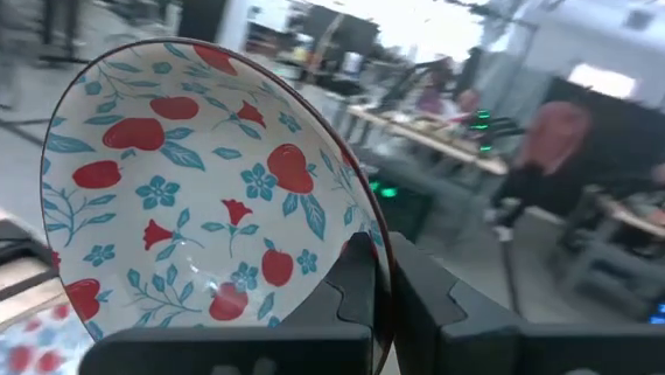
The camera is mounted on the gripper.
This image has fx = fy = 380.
**Question:** Find a held patterned bowl and give the pixel.
**Answer:** <201, 191>

